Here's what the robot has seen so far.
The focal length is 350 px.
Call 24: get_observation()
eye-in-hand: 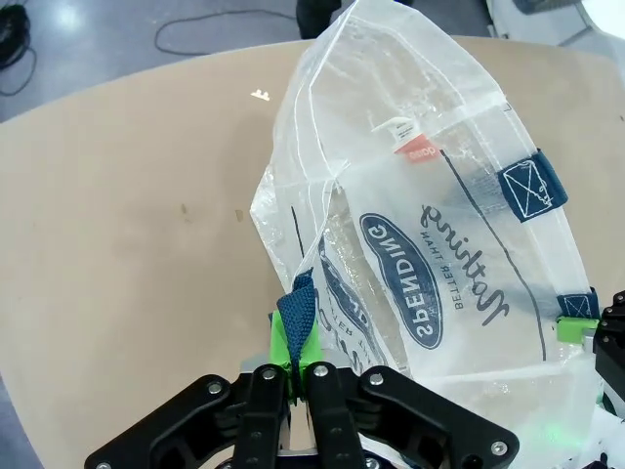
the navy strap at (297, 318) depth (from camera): 12.8 cm.
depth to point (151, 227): 35.1 cm.
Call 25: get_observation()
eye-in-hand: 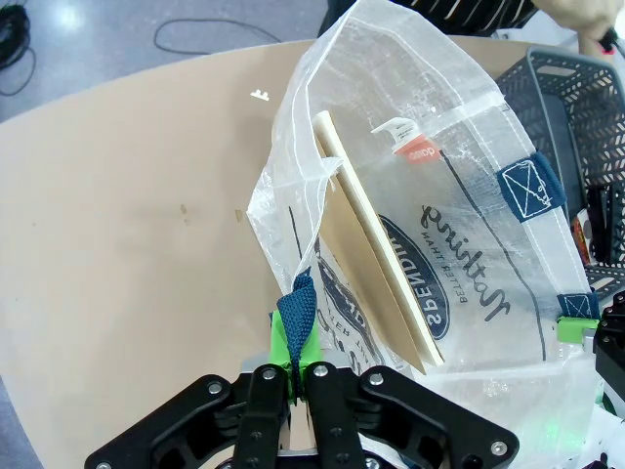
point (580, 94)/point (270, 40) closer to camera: Point (580, 94).
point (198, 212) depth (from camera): 36.0 cm.
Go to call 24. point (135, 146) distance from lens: 34.8 cm.
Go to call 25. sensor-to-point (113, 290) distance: 34.2 cm.
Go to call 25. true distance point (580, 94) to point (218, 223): 56.9 cm.
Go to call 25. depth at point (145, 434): 7.8 cm.
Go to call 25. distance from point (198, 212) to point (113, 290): 12.9 cm.
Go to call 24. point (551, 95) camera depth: 44.8 cm.
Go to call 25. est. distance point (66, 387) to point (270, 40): 134.2 cm.
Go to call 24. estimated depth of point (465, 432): 7.7 cm.
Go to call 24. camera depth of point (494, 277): 23.9 cm.
